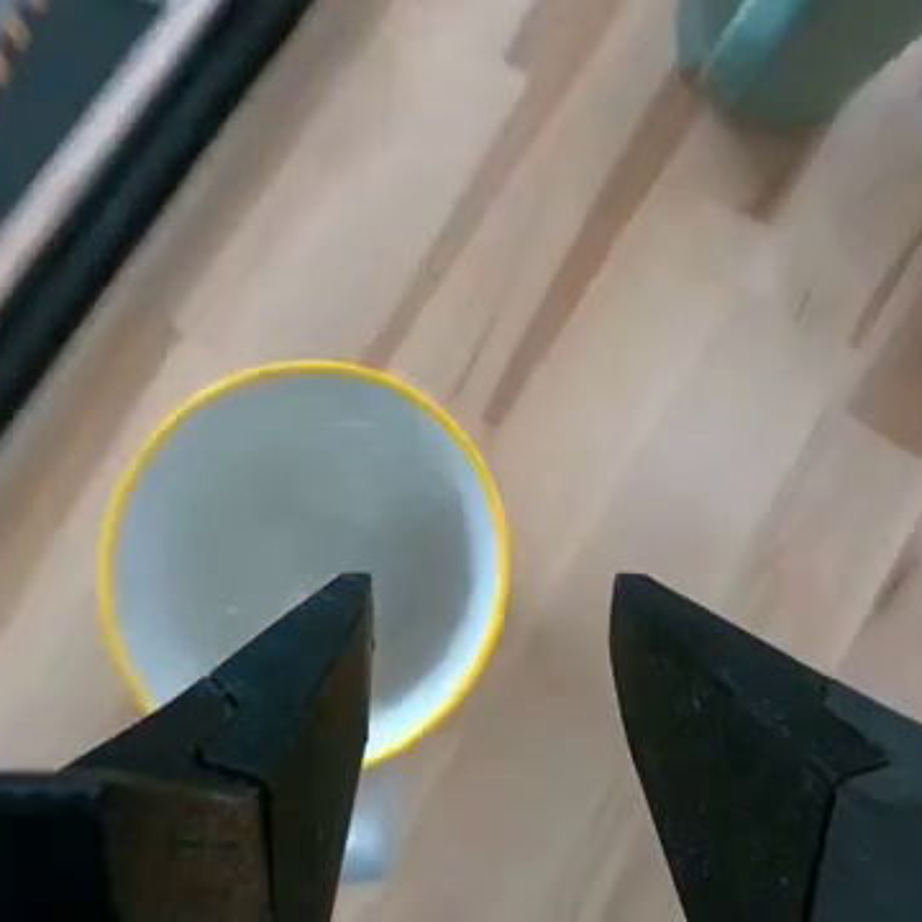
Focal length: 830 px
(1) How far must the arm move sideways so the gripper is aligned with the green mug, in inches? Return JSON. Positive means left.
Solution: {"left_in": -3.5}
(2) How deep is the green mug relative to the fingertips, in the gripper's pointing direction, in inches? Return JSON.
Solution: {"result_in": 6.1}
